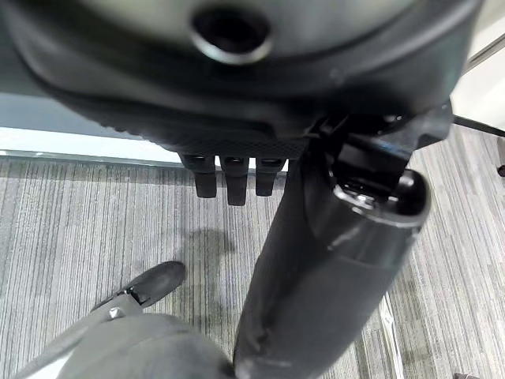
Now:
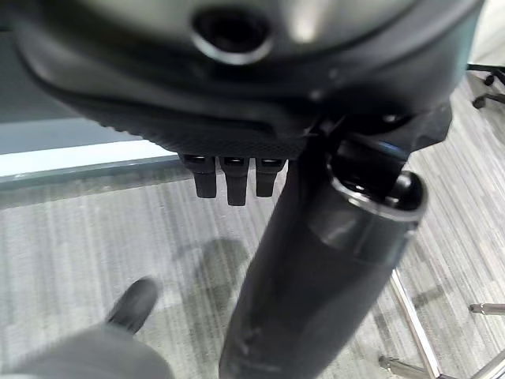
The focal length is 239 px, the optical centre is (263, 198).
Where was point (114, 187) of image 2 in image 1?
[134, 179]
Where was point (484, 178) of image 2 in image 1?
[495, 242]
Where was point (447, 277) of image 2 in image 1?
[439, 335]
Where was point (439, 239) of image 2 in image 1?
[440, 295]
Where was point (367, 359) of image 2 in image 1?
out of view
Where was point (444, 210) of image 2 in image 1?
[450, 266]
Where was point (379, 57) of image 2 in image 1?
on the gripper
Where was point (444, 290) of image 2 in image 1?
[434, 349]
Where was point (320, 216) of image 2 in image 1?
on the gripper
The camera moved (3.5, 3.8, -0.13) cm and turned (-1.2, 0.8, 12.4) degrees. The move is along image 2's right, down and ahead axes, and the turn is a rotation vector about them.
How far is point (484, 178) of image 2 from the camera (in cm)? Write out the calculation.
In image 1: (495, 242)
Lens distortion: small
Corrected for the turn = (495, 242) rotated by (1.2, -0.8, -12.4) degrees = (492, 187)
Disparity in y = 187 - 178 = 9 px, too small to triangulate
Depth by eye ≈ 109.3 cm
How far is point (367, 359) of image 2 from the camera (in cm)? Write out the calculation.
In image 1: out of view, so can't triangulate
Depth by eye ≈ 64.3 cm
